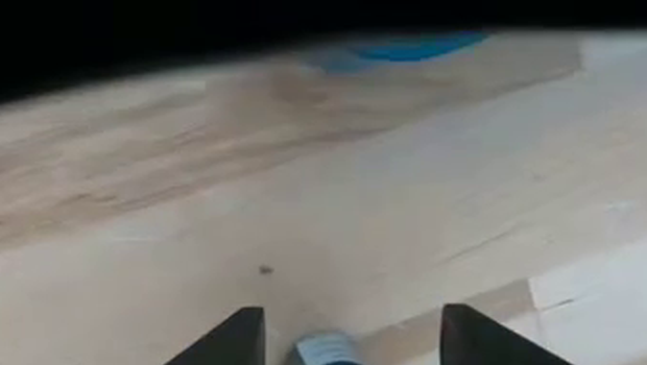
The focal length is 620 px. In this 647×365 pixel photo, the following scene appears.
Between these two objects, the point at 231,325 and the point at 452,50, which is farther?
the point at 452,50

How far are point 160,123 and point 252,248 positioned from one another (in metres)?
0.03

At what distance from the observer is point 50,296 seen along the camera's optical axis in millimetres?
132

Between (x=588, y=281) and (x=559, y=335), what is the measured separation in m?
0.01

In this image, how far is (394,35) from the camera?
5.53 inches

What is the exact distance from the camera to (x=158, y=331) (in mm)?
136

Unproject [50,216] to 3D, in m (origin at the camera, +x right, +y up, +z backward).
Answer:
(-0.058, -0.007, -0.131)

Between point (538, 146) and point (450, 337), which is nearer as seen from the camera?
point (450, 337)

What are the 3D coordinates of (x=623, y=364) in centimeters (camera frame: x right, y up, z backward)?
(7.6, -4.6, -15.8)

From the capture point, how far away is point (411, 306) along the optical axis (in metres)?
0.15

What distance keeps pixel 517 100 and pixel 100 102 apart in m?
0.09

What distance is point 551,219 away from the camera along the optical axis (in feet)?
0.50

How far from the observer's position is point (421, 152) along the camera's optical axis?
0.474ft

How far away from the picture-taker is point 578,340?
0.15m

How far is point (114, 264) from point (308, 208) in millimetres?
44

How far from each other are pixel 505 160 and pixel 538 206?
0.01 m

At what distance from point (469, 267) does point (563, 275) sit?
0.03m

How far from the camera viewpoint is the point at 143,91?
132 millimetres

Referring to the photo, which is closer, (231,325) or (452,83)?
(231,325)

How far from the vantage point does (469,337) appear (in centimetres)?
9.0

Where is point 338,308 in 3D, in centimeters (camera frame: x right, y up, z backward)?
(0.3, -2.9, -14.3)
